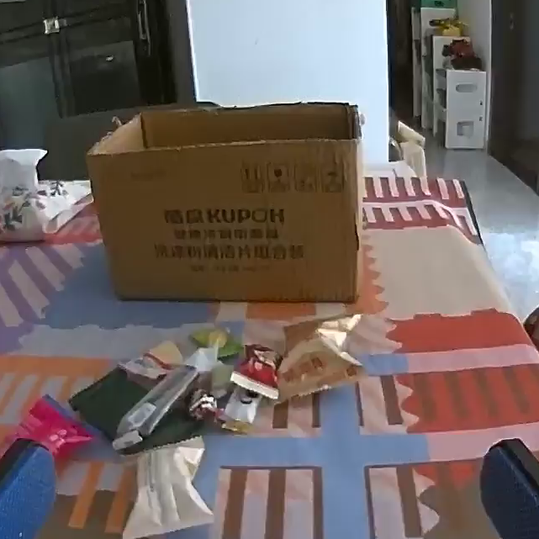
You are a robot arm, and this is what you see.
How wide does the brown cardboard box at (216, 203) measure?
A) 104 centimetres
B) 23 centimetres
C) 11 centimetres
D) 49 centimetres
Answer: B
How much distance separates the camera from the brown cardboard box at (216, 203)?
A) 103 centimetres
B) 43 centimetres
C) 160 centimetres
D) 66 centimetres
Answer: B
